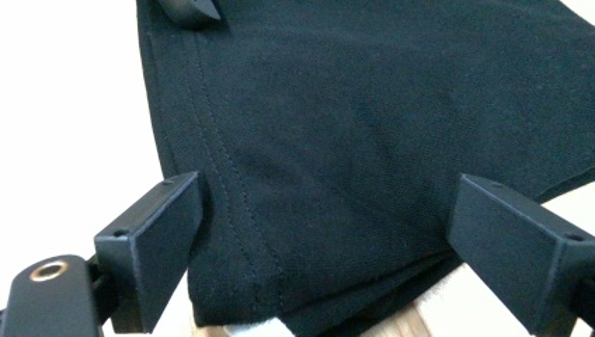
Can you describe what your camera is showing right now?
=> A dark piece of fabric with stitched seams lies on a pale surface, with my two dark gripper fingers on either side of it.
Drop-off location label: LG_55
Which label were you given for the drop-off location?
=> The drop-off location label is LG_55.
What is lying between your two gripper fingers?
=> A piece of dark cloth.
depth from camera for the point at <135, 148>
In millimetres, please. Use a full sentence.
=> Relative to the camera, the point at <135, 148> sits at a depth of 107 millimetres.
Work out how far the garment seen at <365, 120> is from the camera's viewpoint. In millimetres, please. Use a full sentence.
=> The image puts the garment seen at <365, 120> at a depth of 113 millimetres.
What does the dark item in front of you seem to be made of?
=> It seems to be made of woven or knitted fabric.
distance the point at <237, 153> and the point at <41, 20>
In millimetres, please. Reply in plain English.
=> Straight-line distance, the point at <237, 153> to the point at <41, 20>: 145 millimetres.
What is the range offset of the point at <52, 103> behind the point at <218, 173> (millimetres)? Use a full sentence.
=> The range offset of the point at <52, 103> beyond the point at <218, 173> is 36 millimetres.
